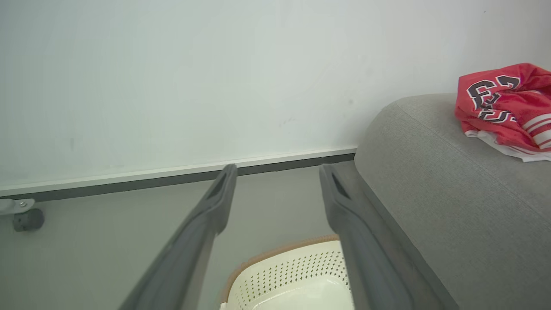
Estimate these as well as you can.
Could you check if the spot at (423, 144) is closer to the camera than 27 centimeters? (yes/no)
no

Depth reading at the spot at (227, 121)? Report lengths in cm.
56.7 centimeters

From the camera's point of view, is the spot at (300, 61) or the spot at (484, 50) farther away?
the spot at (484, 50)

Q: distance between the spot at (96, 136) and the spot at (484, 50)? Report lengths in cm.
119.1 centimeters

Need depth of the spot at (122, 68) from the camera. Report lengths in cm.
42.1 centimeters

Estimate how far from the lens the spot at (96, 136) is. Report lengths in cm.
49.0 centimeters

